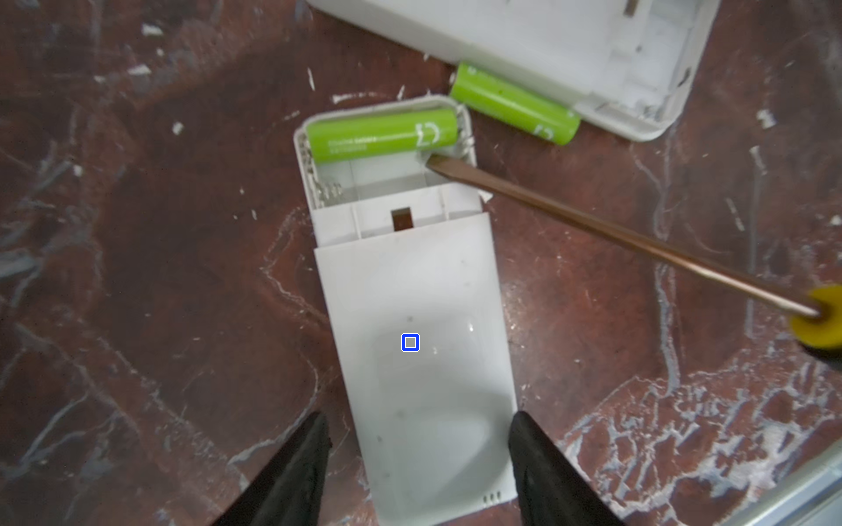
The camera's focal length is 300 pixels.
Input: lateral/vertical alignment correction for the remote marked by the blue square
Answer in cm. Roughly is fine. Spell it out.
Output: Zero centimetres to the left, then three centimetres up.
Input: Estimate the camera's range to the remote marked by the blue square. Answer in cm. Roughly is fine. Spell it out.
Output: Nine centimetres.
